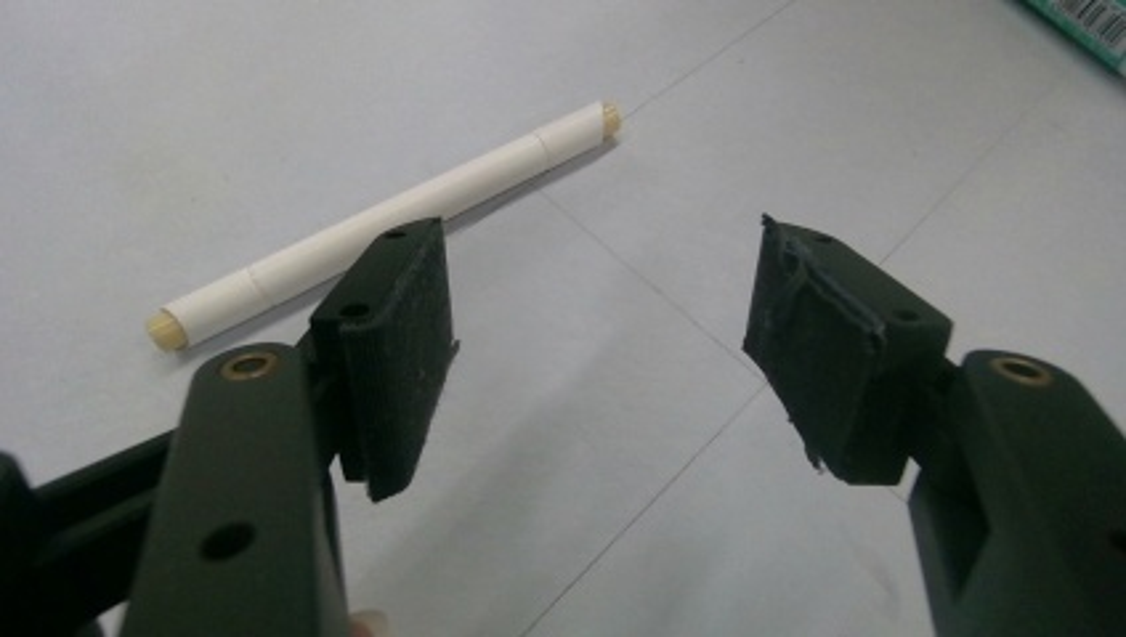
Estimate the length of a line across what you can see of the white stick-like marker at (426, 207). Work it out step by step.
True size ≈ 14.8 cm
Edge pixels: (152, 337), (620, 116)
Size in pixels = √((620 − 152)² + (337 − 116)²) = 518 px
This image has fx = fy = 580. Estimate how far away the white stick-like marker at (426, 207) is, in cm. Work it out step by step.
Depth = focal length × true size / size in pixels = 580 × 14.8 / 518 = 16.6 cm
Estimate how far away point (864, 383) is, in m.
0.078
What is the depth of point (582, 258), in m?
0.168
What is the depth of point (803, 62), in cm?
20.8
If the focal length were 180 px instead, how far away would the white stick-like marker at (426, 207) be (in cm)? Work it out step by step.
Depth = focal length × true size / size in pixels = 180 × 14.8 / 518 = 5.1 cm
